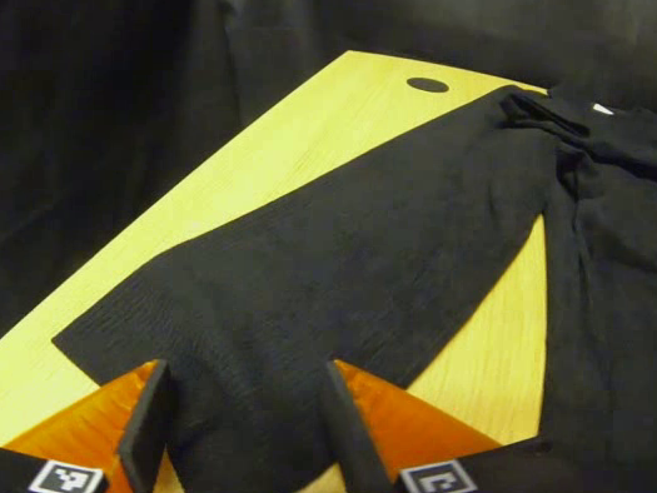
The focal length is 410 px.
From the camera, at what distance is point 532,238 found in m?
0.231

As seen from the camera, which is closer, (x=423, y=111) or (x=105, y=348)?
(x=105, y=348)

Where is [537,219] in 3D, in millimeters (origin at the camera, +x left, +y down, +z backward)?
(-145, -16, -245)

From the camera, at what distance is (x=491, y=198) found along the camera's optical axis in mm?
249

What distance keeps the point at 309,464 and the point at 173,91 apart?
2.107ft

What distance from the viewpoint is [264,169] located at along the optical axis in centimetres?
25.8

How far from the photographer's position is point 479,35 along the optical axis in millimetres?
578

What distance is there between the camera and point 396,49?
0.640m

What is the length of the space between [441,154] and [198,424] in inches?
9.82

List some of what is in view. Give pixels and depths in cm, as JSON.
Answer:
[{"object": "table", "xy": [278, 163], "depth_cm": 26.5}]

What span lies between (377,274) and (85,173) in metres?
0.447

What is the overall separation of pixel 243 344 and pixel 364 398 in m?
0.061

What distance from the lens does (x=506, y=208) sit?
242 millimetres

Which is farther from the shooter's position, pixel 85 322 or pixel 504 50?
pixel 504 50

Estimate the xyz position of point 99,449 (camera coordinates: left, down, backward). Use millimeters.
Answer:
(52, 59, -73)

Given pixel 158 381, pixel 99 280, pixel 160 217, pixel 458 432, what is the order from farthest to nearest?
pixel 160 217 → pixel 99 280 → pixel 158 381 → pixel 458 432

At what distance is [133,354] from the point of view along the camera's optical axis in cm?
14.1

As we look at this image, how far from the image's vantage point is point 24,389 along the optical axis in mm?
117
